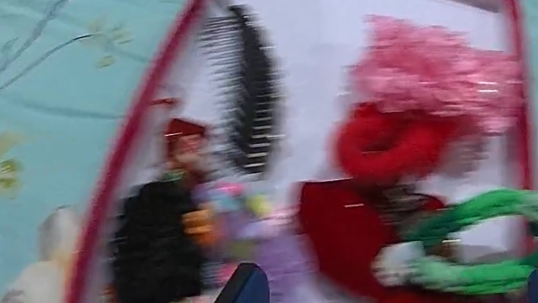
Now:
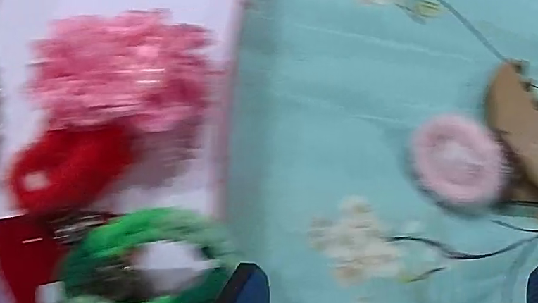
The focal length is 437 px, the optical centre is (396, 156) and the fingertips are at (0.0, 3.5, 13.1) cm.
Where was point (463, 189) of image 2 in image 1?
out of view
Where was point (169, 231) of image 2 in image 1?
[526, 208]
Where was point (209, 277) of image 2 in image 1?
out of view
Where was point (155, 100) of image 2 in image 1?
[490, 107]
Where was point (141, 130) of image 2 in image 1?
[479, 128]
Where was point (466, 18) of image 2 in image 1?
out of view
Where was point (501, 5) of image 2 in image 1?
out of view
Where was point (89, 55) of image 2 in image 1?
[426, 56]
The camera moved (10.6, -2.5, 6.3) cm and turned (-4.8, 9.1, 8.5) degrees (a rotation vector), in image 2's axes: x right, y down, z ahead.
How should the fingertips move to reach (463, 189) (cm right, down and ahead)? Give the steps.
In image 1: out of view, so can't triangulate
Depth ≈ 22.0 cm
Right of the camera = (x - centre x) × depth / focal length = (463 - 396) × 22.0 / 437 = 3.4 cm
Down from the camera = (y - centre y) × depth / focal length = (189 - 156) × 22.0 / 437 = 1.7 cm
Offset = (right, down, depth) - fingertips = (3.4, 1.7, 22.0) - (0.0, 3.5, 13.1) = (3.4, -1.8, 8.9) cm
Would closing now pinch that exact spot? no
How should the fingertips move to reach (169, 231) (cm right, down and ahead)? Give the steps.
In image 1: (526, 208)
Lens distortion: too large to triangulate
Depth ≈ 13.5 cm
Right of the camera ≈ -7.9 cm
Down from the camera ≈ 2.6 cm
Offset = (right, down, depth) - fingertips = (-7.9, 2.6, 13.5) - (0.0, 3.5, 13.1) = (-7.9, -0.9, 0.4) cm
Would closing now pinch that exact spot? no
